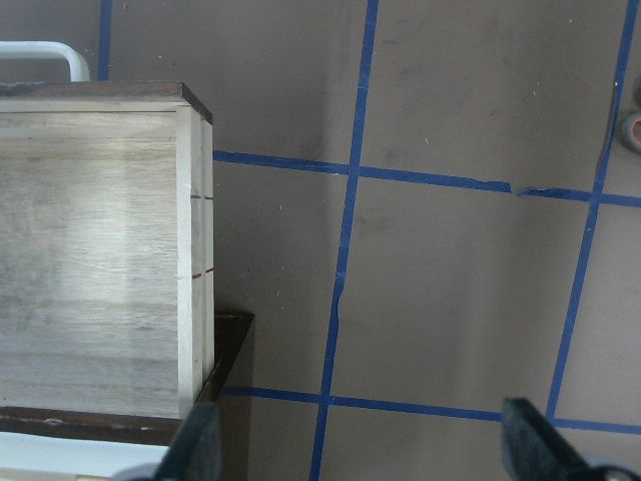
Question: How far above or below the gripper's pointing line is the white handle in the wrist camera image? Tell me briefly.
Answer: Around 16.7 cm up, I think.

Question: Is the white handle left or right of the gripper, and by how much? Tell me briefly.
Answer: Best guess: 21.4 cm left.

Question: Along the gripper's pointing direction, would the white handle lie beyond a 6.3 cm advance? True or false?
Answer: true

